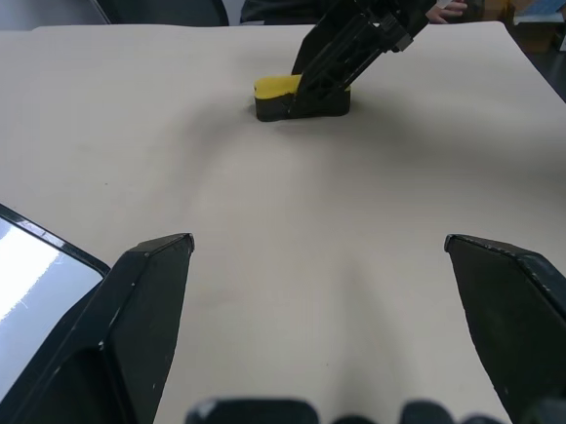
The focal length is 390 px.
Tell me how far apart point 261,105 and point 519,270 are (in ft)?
0.803

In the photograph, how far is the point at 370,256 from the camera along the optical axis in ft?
0.618

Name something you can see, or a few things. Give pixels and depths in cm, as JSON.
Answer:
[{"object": "eraser", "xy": [276, 88], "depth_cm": 28.9}]

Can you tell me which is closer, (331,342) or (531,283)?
(531,283)

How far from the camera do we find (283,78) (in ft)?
0.964

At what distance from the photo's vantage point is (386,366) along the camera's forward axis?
144mm

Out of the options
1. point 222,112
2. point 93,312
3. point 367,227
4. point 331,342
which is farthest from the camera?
point 222,112

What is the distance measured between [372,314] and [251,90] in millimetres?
248

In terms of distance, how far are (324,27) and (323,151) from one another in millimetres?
87

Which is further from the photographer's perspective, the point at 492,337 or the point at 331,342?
the point at 331,342

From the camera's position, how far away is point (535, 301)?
0.067m

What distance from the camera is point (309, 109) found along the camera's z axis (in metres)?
0.291

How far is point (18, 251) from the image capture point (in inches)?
6.27

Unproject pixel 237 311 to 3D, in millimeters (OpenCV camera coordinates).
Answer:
(-20, 44, 169)

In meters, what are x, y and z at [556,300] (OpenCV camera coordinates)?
(0.047, 0.015, 0.064)

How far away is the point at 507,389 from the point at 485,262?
2.6 cm

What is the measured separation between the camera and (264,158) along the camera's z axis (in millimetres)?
263

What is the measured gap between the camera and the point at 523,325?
0.229 feet
